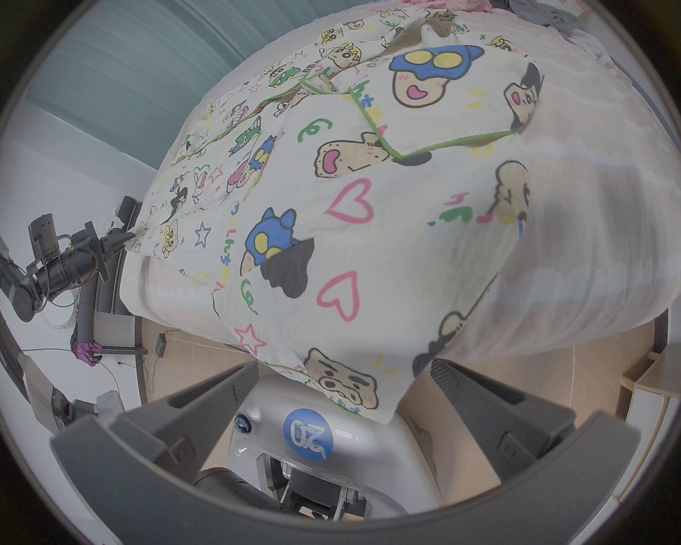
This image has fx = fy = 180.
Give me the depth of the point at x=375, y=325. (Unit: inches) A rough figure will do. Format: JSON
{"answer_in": 3}
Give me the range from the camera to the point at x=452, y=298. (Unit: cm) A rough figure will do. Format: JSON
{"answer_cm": 7}
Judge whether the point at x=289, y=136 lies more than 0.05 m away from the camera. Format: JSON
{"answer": true}
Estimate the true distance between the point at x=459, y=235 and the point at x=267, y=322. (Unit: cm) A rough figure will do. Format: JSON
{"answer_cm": 11}
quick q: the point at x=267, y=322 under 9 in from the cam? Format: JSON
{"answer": true}
